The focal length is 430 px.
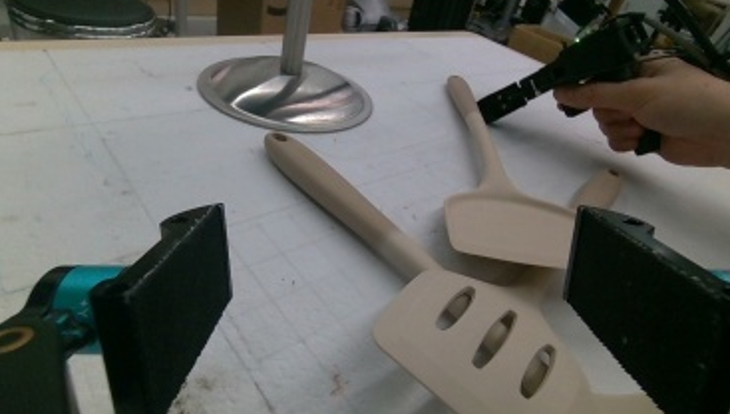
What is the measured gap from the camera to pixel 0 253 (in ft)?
0.595

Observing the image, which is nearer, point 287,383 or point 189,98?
point 287,383

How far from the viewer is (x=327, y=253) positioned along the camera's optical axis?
226 millimetres

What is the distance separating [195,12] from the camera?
93.80 inches

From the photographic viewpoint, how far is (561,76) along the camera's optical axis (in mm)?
360

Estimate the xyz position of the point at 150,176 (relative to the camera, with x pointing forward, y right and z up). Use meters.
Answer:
(0.244, -0.123, 0.018)

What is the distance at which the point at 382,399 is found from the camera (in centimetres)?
16.8

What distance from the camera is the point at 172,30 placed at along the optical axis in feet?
5.957

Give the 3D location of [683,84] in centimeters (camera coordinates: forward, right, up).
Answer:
(31.9, 23.3, 9.0)

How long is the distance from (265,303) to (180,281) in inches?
4.78

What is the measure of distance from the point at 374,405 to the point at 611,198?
0.261 metres

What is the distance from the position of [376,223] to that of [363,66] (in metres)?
0.292

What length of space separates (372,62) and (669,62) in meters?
0.276

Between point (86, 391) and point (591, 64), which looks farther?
point (591, 64)

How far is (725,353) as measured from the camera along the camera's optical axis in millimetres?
64

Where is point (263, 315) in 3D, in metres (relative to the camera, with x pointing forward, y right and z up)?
(0.186, -0.044, -0.047)

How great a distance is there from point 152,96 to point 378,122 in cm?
17.8

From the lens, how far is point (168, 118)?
300 mm

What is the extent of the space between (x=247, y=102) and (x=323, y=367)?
22.8 centimetres

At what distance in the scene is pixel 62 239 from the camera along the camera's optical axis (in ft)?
0.638

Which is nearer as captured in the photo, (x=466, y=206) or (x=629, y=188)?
(x=466, y=206)

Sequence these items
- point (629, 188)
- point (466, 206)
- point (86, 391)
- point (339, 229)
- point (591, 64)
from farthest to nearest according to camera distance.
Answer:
point (629, 188), point (591, 64), point (466, 206), point (339, 229), point (86, 391)

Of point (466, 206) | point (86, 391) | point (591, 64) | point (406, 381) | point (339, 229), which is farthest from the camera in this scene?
point (591, 64)
